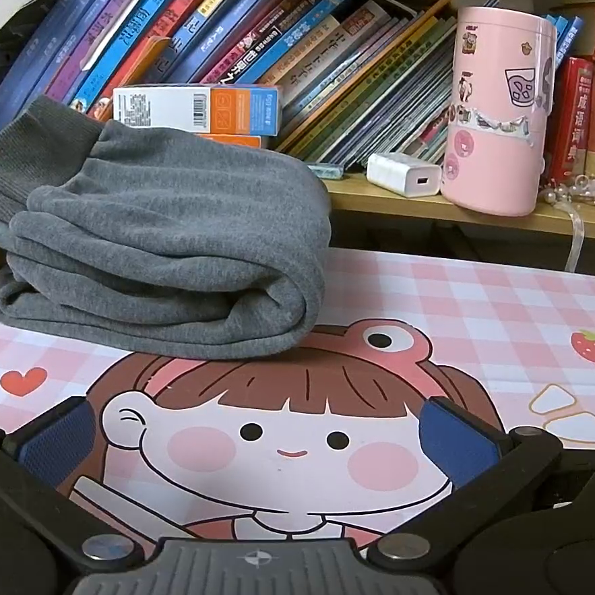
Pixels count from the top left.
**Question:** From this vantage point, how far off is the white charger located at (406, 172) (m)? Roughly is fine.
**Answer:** The camera is 0.38m from the white charger located at (406, 172).

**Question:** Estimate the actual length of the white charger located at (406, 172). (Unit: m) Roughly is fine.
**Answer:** About 0.07m.

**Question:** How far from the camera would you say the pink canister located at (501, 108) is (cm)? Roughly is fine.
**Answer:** The pink canister located at (501, 108) sits about 33cm away.

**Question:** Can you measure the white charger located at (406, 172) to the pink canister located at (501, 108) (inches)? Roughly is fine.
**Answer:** Close to 4in.

